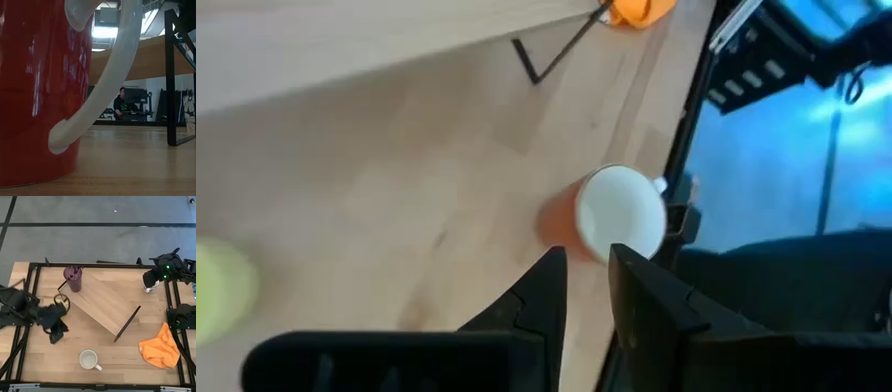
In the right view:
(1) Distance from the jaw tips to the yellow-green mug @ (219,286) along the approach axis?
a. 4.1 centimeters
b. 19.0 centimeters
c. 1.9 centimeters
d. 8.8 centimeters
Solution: d. 8.8 centimeters
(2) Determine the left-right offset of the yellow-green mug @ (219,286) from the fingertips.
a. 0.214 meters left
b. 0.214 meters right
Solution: a. 0.214 meters left
